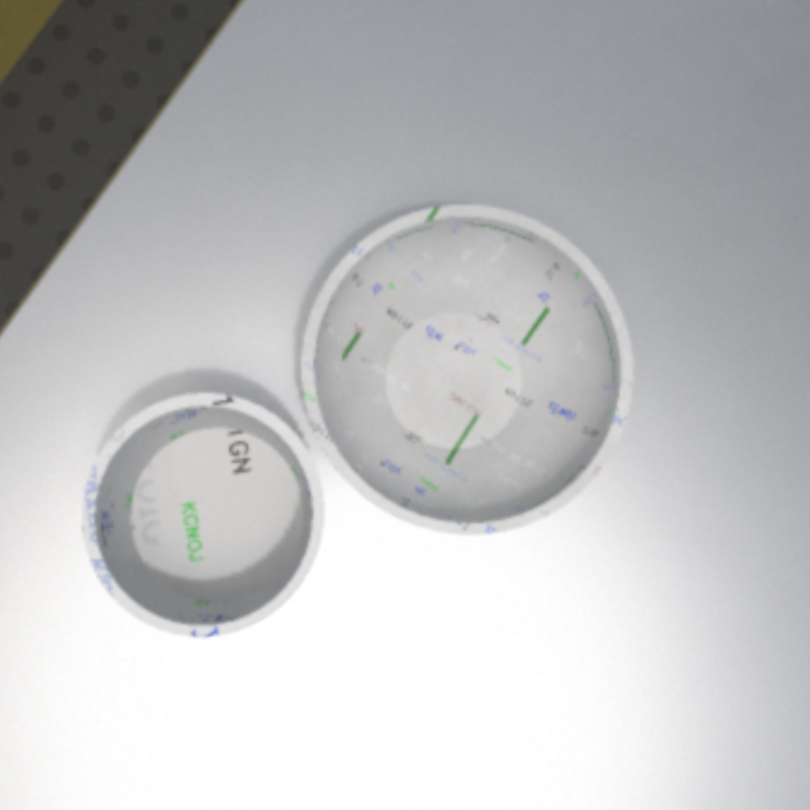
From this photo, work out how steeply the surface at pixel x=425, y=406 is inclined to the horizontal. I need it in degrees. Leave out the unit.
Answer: 0
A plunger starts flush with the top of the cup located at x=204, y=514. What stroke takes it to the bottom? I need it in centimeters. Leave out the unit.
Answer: 7.2
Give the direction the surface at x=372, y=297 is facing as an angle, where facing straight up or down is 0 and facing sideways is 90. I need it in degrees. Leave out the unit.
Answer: 50
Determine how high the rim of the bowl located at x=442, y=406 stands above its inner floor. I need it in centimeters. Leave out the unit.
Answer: 5.1
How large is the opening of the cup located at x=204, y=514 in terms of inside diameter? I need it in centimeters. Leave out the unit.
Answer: 7.6
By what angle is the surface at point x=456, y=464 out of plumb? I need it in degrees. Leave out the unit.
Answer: 56
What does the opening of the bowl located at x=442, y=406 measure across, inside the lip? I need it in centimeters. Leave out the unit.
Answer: 11.6
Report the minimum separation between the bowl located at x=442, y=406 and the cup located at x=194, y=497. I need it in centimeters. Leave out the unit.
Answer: 0.6
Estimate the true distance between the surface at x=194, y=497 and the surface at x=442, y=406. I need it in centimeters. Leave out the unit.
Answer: 10.7
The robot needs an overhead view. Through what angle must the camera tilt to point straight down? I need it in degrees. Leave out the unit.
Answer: 6
